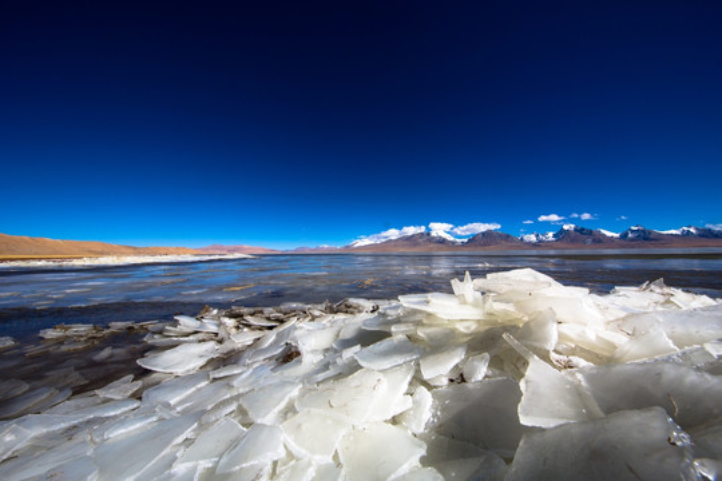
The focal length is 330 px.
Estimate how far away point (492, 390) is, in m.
0.773
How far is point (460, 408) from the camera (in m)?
0.780
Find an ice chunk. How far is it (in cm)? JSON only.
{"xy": [477, 418], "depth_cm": 75.7}
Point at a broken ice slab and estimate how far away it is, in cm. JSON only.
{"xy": [361, 396], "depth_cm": 83.7}
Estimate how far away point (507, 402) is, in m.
0.750
